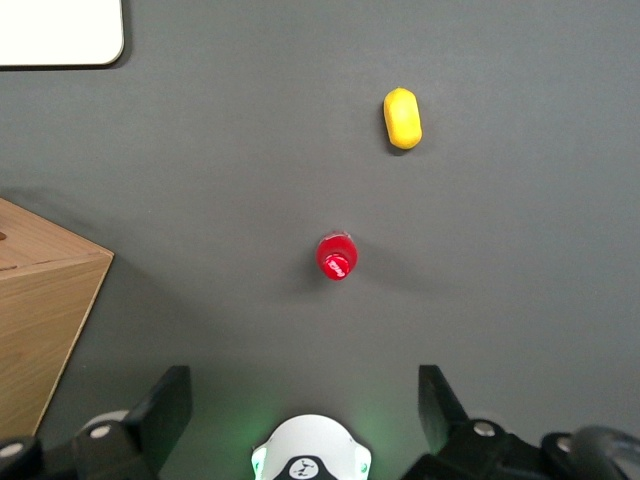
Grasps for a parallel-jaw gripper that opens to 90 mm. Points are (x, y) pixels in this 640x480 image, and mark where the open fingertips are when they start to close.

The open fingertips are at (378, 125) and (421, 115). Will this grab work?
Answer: Yes

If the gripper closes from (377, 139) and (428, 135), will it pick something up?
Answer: Yes

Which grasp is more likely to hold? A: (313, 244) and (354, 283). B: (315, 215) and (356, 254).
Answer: A

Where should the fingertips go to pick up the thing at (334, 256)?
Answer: [[313, 258], [357, 253]]

